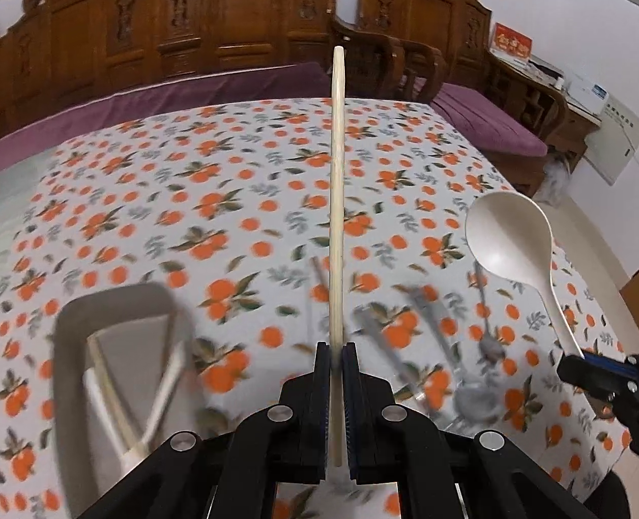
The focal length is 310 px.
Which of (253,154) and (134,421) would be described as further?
(253,154)

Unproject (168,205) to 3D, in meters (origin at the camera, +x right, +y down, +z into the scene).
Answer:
(-0.192, -0.070, 0.361)

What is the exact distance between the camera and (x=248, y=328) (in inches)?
10.73

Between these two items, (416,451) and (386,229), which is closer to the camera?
(416,451)

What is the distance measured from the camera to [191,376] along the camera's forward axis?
23.5 cm

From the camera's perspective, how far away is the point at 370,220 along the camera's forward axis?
1.241ft

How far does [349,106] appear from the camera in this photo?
1.948 ft

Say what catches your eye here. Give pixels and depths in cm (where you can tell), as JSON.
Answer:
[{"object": "grey rectangular holder", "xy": [66, 386]}, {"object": "orange-print tablecloth", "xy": [215, 193], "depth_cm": 38.0}, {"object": "pale wooden chopstick", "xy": [337, 212], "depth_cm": 15.3}]

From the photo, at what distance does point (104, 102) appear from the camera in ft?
2.687

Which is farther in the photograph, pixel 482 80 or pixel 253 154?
pixel 482 80

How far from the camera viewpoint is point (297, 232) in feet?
1.157

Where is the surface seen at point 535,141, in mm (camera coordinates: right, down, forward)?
(810, -465, 920)

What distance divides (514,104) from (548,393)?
4.438 ft

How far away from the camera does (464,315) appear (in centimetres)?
30.5

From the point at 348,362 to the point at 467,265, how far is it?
0.982ft

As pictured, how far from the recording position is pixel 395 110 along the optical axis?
0.616 m

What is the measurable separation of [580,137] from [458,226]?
4.884 feet

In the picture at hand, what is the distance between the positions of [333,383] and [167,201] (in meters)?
0.343
